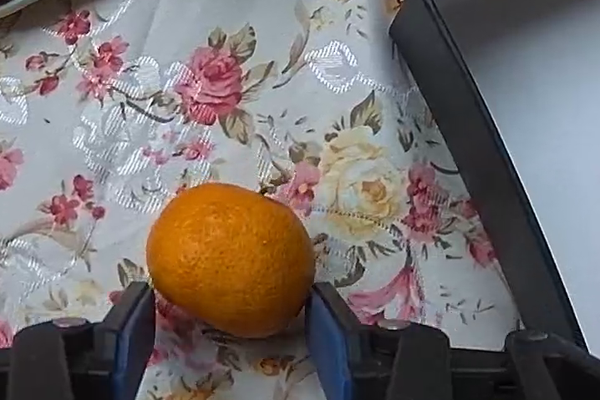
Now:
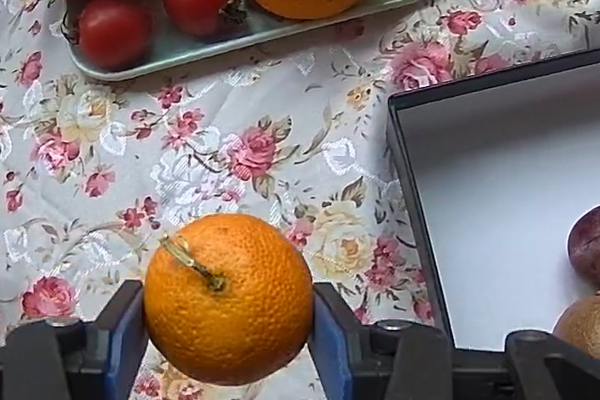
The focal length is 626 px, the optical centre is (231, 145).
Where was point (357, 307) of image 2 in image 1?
[398, 272]
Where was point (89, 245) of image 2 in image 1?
[13, 260]
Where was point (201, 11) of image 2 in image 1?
out of view
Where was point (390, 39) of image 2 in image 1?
out of view
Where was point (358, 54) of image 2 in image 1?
out of view
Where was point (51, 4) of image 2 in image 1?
out of view
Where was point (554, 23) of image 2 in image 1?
out of view
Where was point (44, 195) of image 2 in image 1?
out of view
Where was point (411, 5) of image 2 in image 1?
out of view
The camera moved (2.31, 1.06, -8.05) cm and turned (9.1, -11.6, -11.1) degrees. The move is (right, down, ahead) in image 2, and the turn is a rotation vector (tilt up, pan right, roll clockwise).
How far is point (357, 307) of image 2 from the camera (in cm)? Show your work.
Match in image 1: (398, 272)
Lens distortion: too large to triangulate
Estimated depth: about 23.3 cm
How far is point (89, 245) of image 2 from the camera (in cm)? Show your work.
Match in image 1: (13, 260)
Lens distortion: too large to triangulate
Estimated depth: about 26.4 cm
